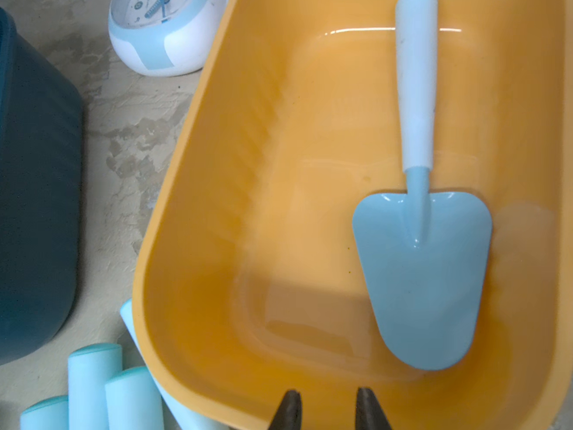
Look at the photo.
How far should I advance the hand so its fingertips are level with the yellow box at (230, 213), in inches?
Approximately 3.9 inches.

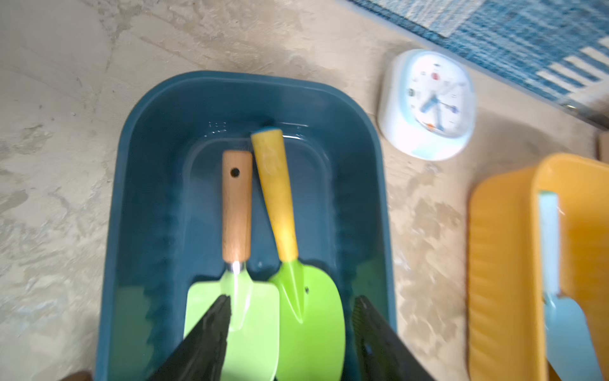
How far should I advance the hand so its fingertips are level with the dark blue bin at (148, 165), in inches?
Approximately 2.5 inches.

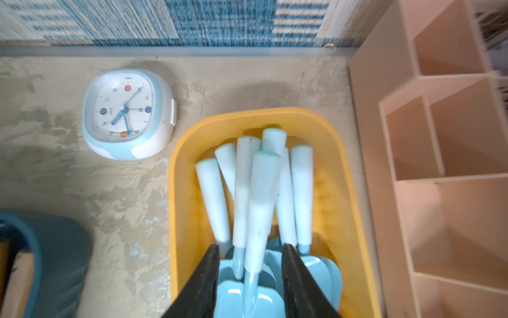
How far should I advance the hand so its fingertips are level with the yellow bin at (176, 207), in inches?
Approximately 2.4 inches.

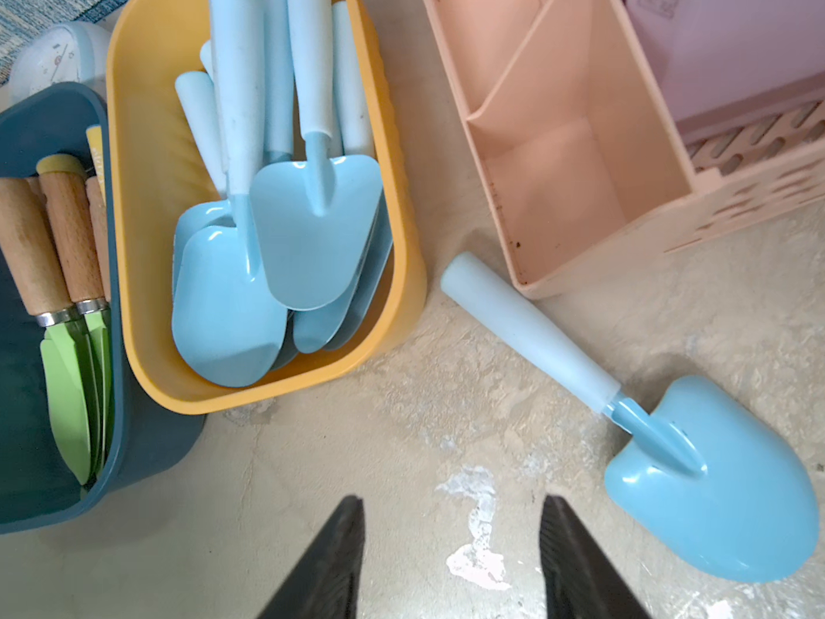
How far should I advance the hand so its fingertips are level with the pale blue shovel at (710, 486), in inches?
Approximately 2.4 inches.

